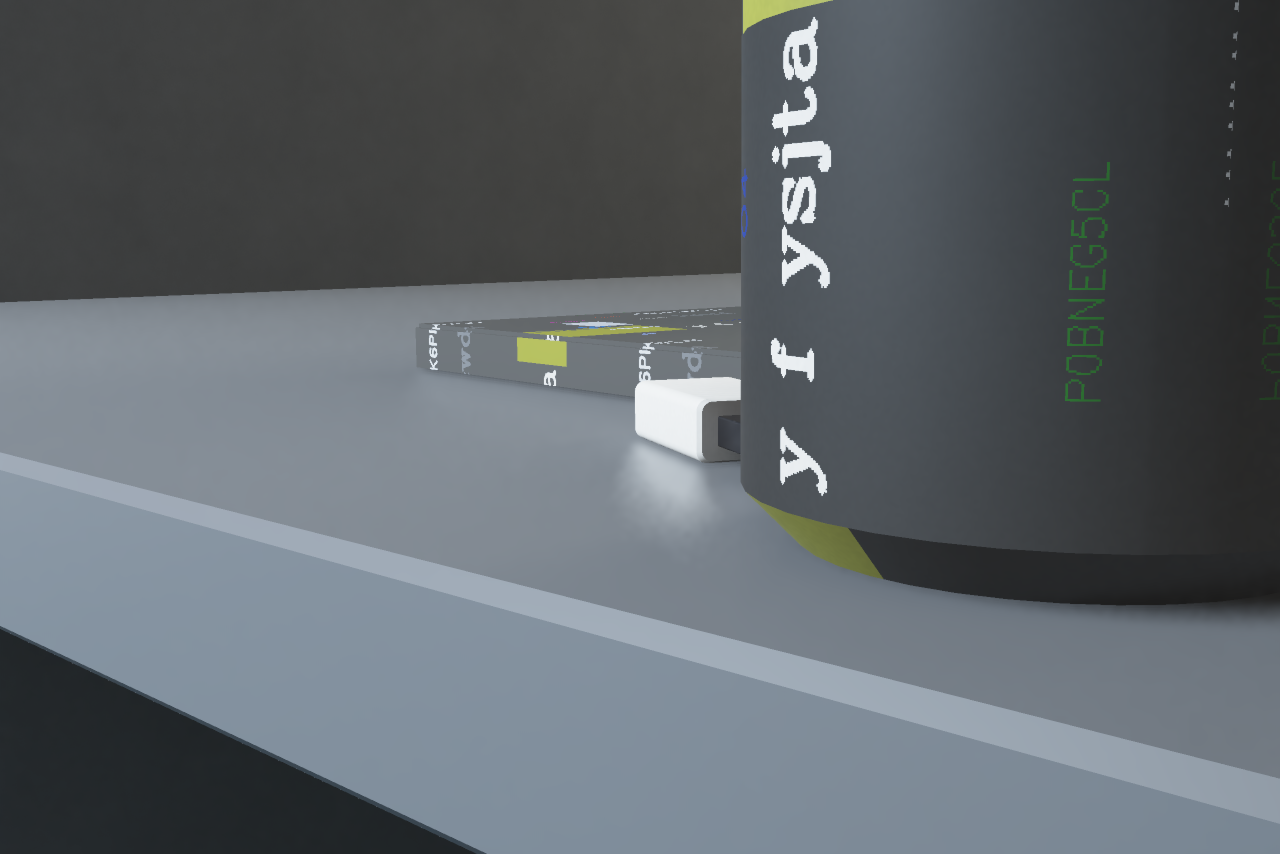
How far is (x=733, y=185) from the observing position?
114.3 cm

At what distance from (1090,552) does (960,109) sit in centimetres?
3.9

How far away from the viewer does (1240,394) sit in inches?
4.49

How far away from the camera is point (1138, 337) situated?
0.11 meters

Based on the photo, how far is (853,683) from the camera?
4.10 inches

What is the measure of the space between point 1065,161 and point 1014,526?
0.03 metres

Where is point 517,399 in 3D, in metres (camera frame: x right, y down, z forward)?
(-0.025, -0.006, 0.279)

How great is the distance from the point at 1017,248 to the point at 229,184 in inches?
29.93

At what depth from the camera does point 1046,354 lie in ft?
0.38

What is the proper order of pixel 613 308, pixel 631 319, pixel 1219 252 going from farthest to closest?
1. pixel 613 308
2. pixel 631 319
3. pixel 1219 252

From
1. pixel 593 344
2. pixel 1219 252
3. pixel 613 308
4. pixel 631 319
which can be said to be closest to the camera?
pixel 1219 252

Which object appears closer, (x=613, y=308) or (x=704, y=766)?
(x=704, y=766)

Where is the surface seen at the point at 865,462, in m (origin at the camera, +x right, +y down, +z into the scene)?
(0.020, 0.003, 0.125)

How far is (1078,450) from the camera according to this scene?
0.377 ft

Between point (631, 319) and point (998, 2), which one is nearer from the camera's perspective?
point (998, 2)

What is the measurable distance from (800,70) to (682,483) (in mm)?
70

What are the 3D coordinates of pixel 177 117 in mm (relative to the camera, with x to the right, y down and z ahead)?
(-264, -177, 785)

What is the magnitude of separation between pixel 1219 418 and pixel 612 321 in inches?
9.40

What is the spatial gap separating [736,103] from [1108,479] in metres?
1.06

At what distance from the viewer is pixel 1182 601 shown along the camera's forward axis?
122mm

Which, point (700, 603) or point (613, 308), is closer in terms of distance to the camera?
point (700, 603)

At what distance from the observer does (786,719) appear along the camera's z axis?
10.7cm

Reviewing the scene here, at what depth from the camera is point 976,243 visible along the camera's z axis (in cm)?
11.6
